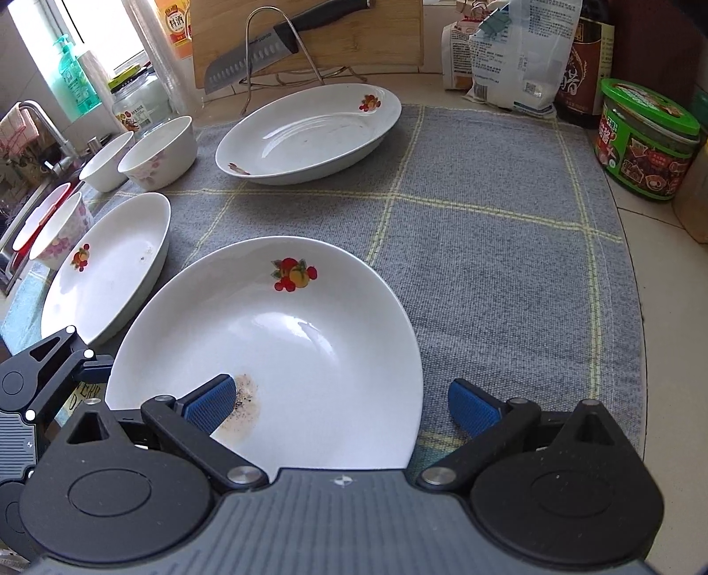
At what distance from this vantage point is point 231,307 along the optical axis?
198 millimetres

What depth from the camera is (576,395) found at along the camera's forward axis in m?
0.13

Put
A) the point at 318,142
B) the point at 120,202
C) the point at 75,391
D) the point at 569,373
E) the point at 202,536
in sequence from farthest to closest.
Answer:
the point at 120,202, the point at 318,142, the point at 75,391, the point at 569,373, the point at 202,536

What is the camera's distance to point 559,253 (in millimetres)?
176

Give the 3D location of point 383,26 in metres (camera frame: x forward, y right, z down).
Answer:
(0.254, 0.043, -0.293)

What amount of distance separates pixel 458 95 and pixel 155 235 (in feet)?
1.19

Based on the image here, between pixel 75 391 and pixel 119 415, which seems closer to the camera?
pixel 119 415

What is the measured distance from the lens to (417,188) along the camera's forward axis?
232 millimetres

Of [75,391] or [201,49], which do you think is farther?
[201,49]

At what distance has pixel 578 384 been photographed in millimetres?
134

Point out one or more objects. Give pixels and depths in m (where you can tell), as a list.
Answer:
- green jar (646, 137)
- wire rack (266, 47)
- bag (517, 52): 0.218 m

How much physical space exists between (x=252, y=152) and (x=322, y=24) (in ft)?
0.57

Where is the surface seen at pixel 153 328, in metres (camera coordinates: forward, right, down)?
(0.188, -0.122, 0.016)

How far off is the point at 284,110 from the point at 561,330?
13.49 inches

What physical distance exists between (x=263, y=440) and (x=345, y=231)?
145mm

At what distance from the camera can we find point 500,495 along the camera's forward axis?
4.7 cm

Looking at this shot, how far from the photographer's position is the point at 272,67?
0.34 metres

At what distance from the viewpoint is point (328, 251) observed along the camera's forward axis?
0.575 ft
